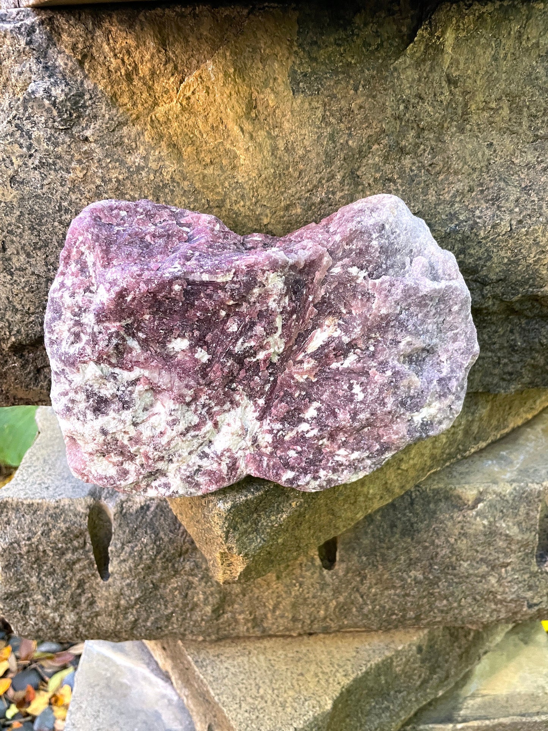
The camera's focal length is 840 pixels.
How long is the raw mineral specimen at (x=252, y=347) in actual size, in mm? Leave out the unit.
225
